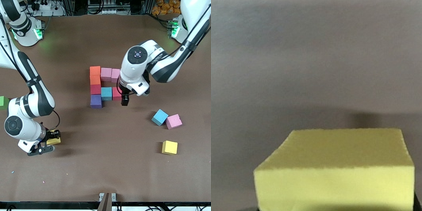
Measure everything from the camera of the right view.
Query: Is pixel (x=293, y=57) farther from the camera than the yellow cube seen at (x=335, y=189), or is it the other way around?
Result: pixel (x=293, y=57)
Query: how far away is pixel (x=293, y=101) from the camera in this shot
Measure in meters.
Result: 0.218 m
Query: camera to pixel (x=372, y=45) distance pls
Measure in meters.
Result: 0.193 m
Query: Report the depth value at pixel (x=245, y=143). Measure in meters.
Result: 0.237 m
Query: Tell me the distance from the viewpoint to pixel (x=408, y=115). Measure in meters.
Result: 0.200 m
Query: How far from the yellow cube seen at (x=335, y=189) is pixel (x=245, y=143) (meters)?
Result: 0.138 m
